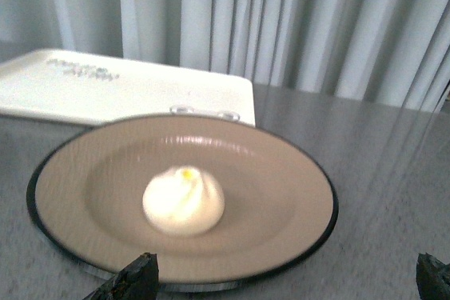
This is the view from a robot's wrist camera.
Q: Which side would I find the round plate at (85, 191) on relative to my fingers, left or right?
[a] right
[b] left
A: [b]
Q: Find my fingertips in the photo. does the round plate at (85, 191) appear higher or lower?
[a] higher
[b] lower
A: [a]
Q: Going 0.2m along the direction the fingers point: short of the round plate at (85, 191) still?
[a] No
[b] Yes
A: [a]
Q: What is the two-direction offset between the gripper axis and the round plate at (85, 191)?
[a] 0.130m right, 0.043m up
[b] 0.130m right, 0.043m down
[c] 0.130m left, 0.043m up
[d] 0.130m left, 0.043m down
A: [d]
